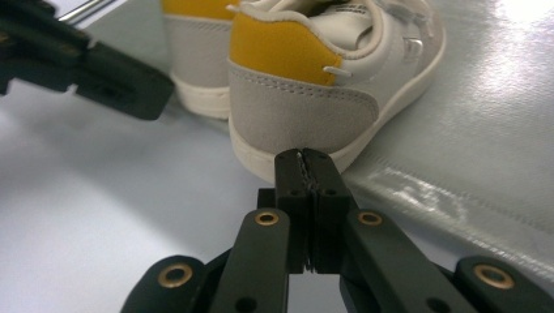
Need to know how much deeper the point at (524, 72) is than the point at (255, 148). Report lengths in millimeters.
It's 62mm farther away.

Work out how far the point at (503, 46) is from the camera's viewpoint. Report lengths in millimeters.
The point at (503, 46) sits about 180mm away.

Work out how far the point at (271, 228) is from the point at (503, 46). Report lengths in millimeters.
I get 205mm.

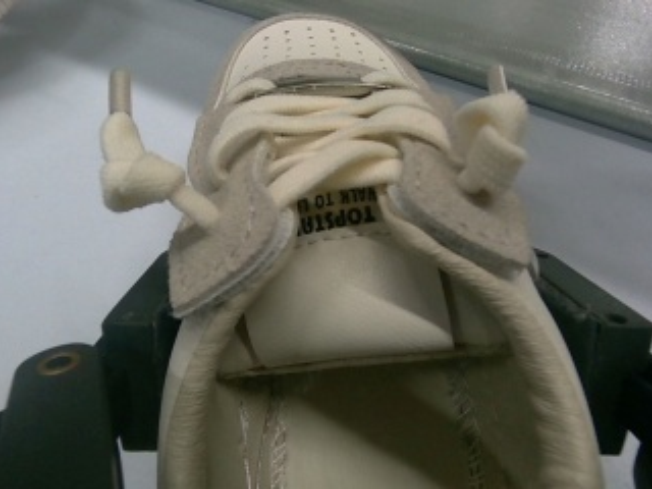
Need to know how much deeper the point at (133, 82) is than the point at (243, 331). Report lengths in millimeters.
It's 132mm farther away.

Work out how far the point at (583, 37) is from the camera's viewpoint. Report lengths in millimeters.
The point at (583, 37) sits about 190mm away.

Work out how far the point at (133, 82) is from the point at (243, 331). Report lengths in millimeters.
I get 176mm.

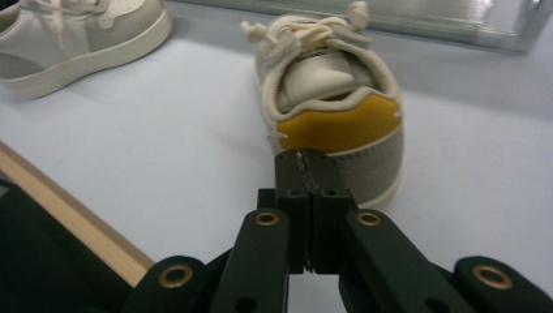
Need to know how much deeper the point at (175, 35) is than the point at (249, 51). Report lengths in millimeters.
It's 39mm farther away.

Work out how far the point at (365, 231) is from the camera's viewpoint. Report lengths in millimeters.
The point at (365, 231) sits about 65mm away.

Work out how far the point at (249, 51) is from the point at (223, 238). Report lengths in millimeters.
I get 169mm.

